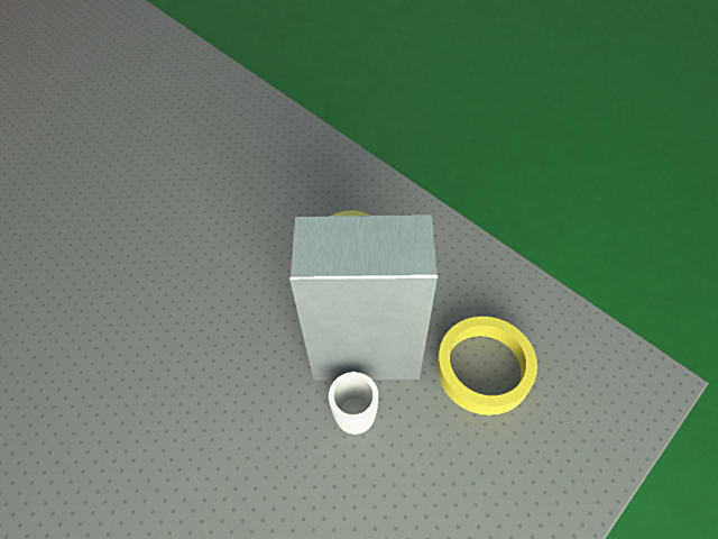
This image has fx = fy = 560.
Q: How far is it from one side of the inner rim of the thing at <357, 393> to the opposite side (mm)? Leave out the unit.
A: 36
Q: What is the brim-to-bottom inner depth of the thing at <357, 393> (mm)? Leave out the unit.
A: 48
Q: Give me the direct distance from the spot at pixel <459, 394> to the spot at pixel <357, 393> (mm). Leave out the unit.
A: 100
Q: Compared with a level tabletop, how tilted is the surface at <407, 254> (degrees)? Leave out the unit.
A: 0
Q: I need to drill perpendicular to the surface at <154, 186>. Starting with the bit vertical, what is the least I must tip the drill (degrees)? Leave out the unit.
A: 0
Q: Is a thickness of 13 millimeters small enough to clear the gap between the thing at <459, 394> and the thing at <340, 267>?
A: yes
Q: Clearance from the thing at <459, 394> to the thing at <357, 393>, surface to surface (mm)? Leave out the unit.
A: 71
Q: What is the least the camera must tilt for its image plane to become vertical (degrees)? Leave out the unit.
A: 57
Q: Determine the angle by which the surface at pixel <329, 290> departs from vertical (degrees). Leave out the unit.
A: 0
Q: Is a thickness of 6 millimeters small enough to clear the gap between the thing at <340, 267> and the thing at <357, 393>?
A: yes
